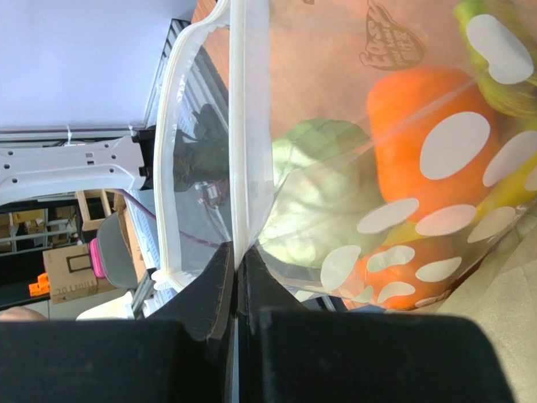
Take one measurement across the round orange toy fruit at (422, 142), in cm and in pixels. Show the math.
Real span ≈ 5.3 cm
Opposite edges: (375, 150), (496, 131)
Span in pixels = √((496 − 375)² + (150 − 131)²) = 122 px
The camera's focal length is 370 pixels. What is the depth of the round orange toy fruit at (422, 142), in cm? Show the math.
Depth = focal length × real span / span in pixels = 370 × 5.3 / 122 = 16.1 cm
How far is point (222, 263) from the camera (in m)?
0.113
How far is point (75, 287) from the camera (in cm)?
351.3
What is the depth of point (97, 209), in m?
3.939
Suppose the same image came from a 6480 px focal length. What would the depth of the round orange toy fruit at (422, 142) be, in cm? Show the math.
Depth = focal length × real span / span in pixels = 6480 × 5.3 / 122 = 281.5 cm
